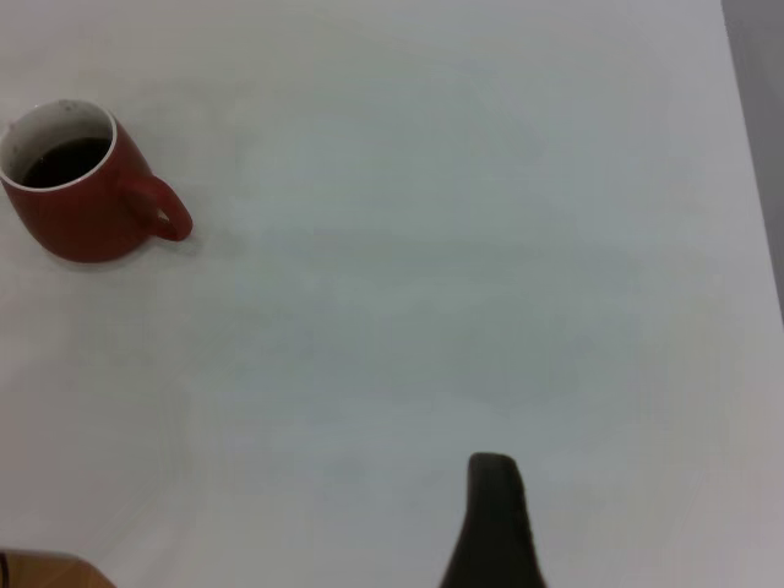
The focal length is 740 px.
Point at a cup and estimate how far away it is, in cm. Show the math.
Pixel: (80, 197)
Endpoints: (31, 235), (137, 150)
Apparent size = sqrt((137 - 31)^2 + (235 - 150)^2) = 136 px
Actual size: about 9.8 cm
Depth = focal length * actual size / apparent size = 740 * 9.8 / 136 = 53.3 cm
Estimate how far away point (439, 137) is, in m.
0.616
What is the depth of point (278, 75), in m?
0.647
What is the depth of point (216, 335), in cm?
52.6
